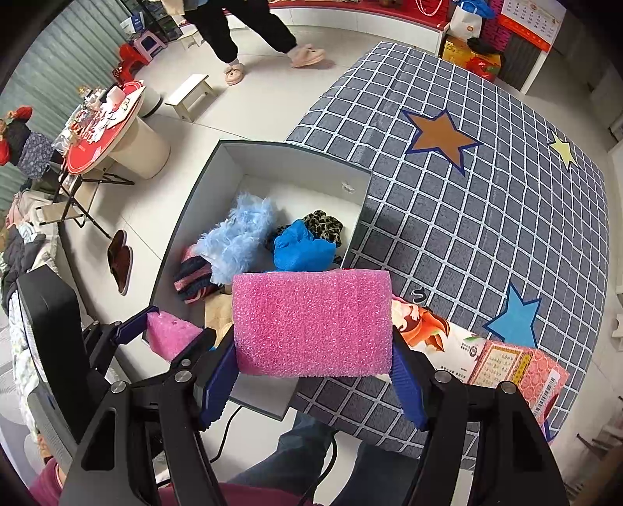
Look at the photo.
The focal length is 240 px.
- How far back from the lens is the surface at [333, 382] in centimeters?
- Approximately 29.8 cm.
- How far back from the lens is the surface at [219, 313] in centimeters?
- Approximately 26.3 cm.
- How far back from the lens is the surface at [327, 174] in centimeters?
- Approximately 28.5 cm.
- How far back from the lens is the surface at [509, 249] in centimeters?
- Approximately 28.8 cm.
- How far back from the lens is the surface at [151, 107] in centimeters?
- Approximately 125.4 cm.
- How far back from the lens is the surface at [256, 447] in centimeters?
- Approximately 82.1 cm.
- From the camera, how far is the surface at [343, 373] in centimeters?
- That's 9.9 cm.
